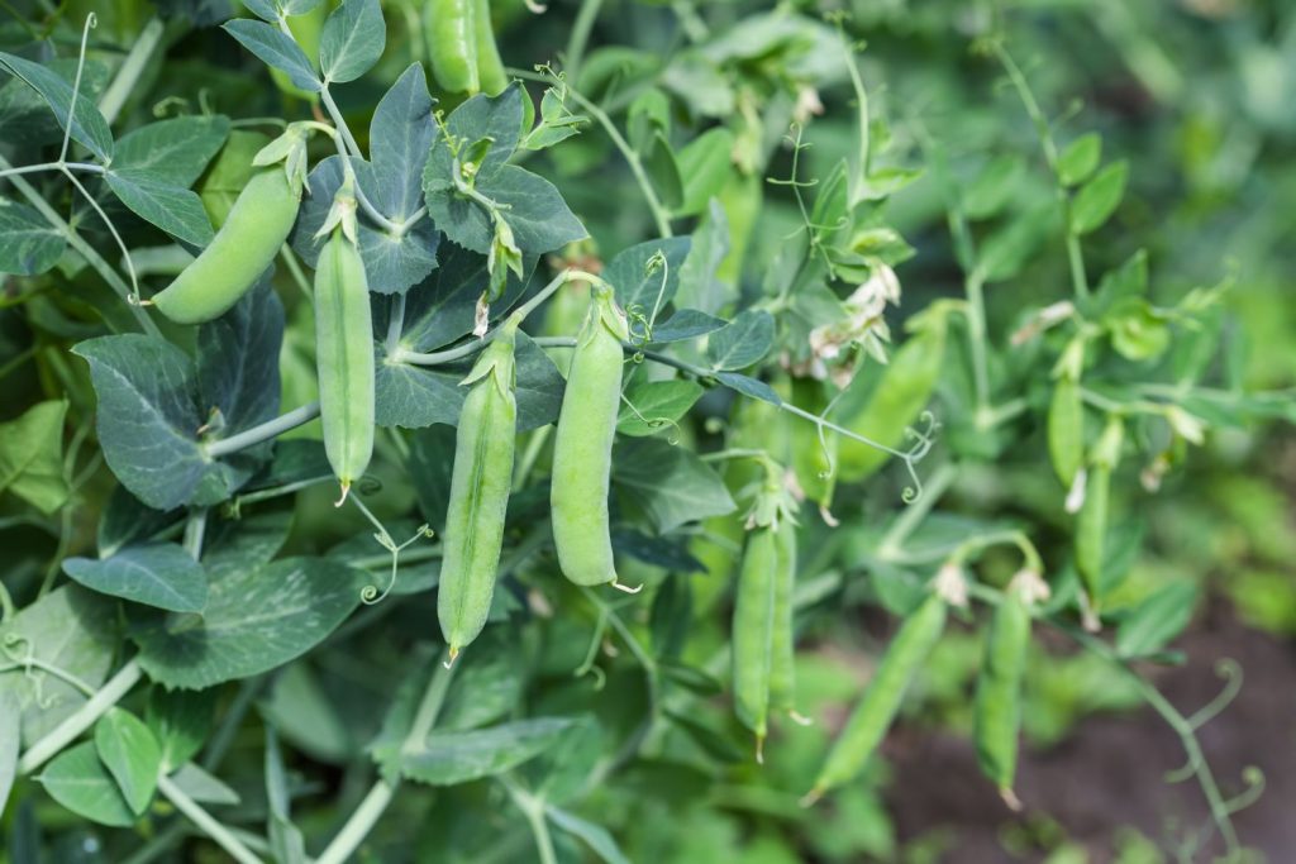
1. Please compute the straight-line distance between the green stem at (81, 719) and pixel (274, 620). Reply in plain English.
Straight-line distance, the green stem at (81, 719) to pixel (274, 620): 5.5 cm.
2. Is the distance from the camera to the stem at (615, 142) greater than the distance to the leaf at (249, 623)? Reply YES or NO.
YES.
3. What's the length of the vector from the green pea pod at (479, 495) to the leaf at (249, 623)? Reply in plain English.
As the crow flies, the green pea pod at (479, 495) to the leaf at (249, 623) is 9.5 cm.
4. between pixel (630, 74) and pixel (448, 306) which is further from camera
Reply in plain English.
Of the pair pixel (630, 74) and pixel (448, 306), the one farther out is pixel (630, 74).
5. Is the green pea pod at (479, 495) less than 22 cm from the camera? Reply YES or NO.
NO.
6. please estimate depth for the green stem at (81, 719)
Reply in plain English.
The green stem at (81, 719) lies at roughly 50.0 cm from the camera.
